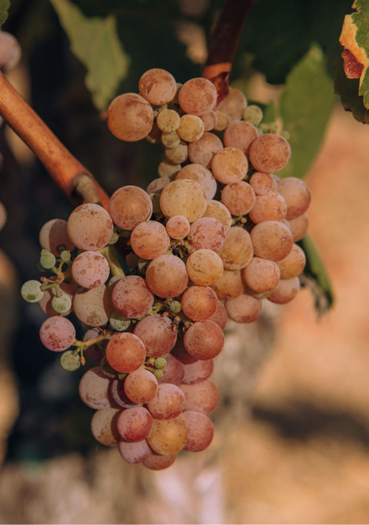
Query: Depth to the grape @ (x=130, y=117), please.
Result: 233 millimeters
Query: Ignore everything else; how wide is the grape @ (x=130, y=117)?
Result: 15 millimeters
